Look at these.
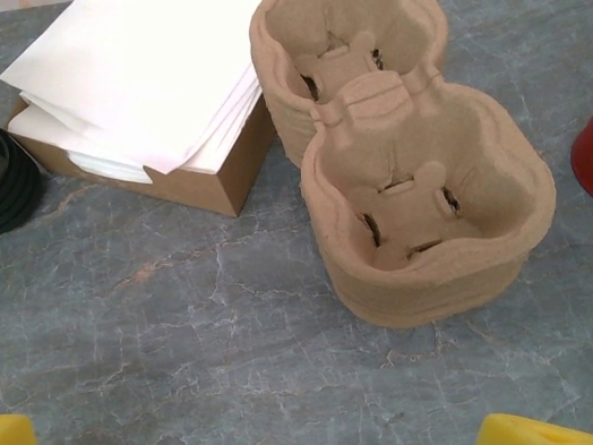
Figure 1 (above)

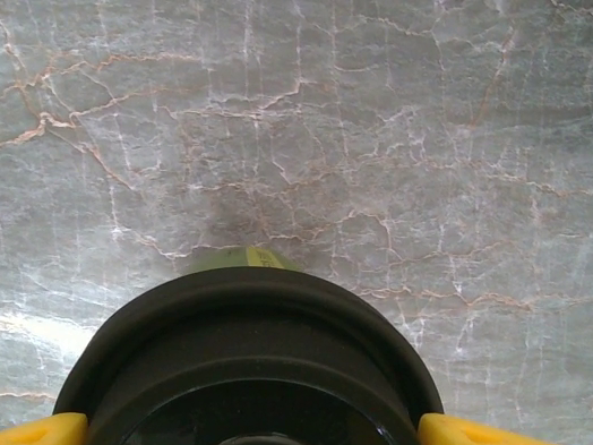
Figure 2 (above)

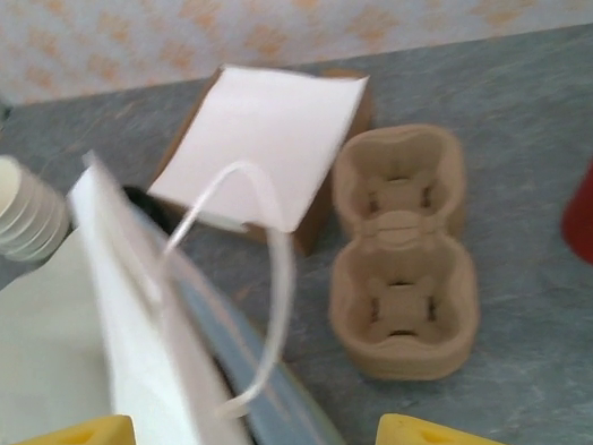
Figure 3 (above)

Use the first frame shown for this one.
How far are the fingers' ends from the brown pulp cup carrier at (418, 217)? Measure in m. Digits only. 0.190
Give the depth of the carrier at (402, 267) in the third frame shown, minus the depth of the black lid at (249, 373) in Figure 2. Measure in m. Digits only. 0.290
